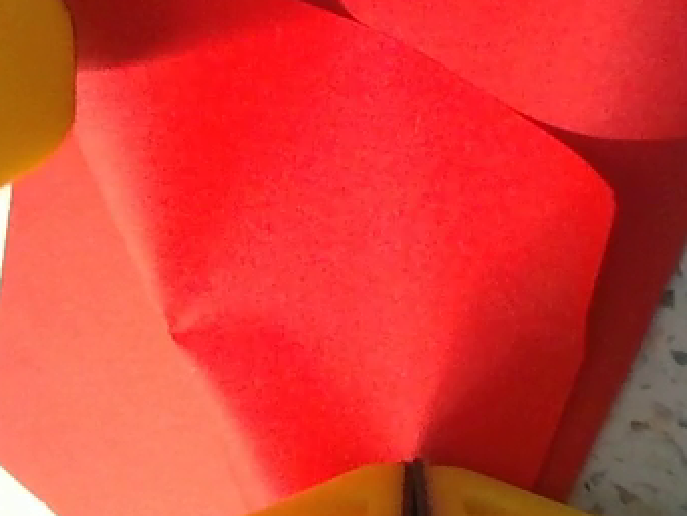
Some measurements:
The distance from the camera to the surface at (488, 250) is 3 inches.
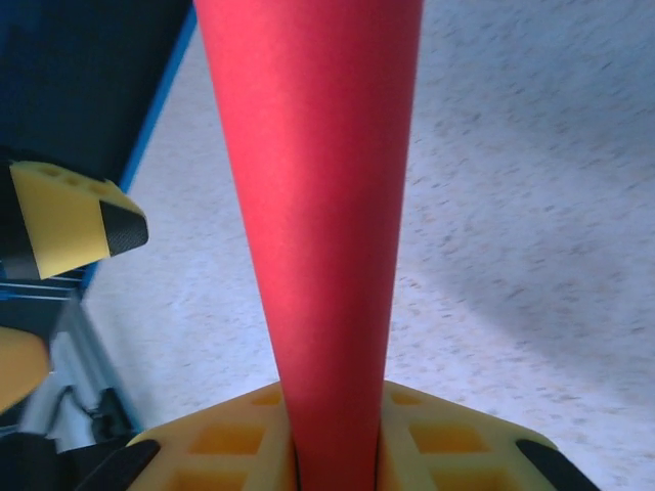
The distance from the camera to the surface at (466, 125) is 11 inches.
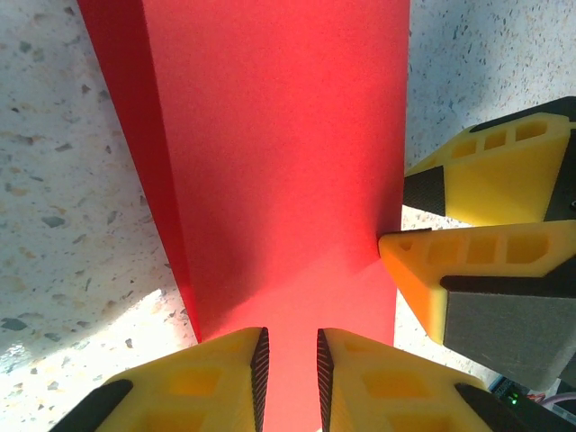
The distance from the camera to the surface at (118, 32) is 3 inches.
